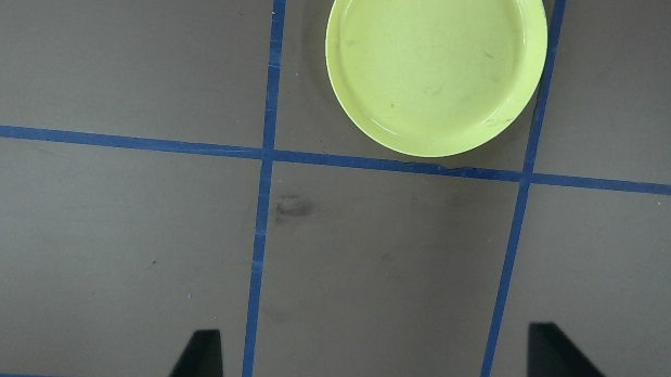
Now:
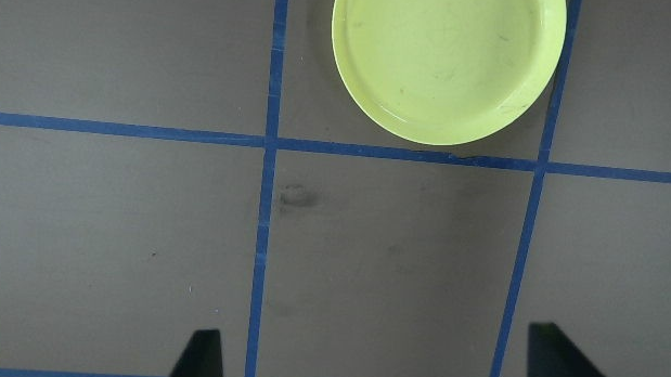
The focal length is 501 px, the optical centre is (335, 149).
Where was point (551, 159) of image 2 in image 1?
[535, 170]
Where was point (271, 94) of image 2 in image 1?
[268, 109]
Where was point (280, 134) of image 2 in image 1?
[276, 147]
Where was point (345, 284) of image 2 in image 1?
[339, 291]
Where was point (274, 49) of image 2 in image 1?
[271, 65]
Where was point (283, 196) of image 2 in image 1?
[279, 206]
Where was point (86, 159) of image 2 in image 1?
[90, 171]
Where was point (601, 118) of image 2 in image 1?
[582, 131]
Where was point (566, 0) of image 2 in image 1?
[547, 20]
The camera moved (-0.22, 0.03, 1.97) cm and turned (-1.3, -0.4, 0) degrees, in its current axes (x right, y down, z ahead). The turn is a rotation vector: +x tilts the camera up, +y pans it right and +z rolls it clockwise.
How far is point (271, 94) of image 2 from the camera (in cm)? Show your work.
Same point in image 1: (268, 109)
Lens distortion: small
With the camera's turn undone = (268, 109) rotated by (1.3, 0.4, 0) degrees = (271, 98)
Disparity in y = 98 - 94 = 4 px, too small to triangulate
Depth by eye ≈ 41.0 cm
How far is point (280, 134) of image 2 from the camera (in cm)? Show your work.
Same point in image 1: (276, 147)
Lens distortion: small
With the camera's turn undone = (276, 147) rotated by (1.3, 0.4, 0) degrees = (280, 136)
Disparity in y = 136 - 134 = 2 px, too small to triangulate
Depth by eye ≈ 41.9 cm
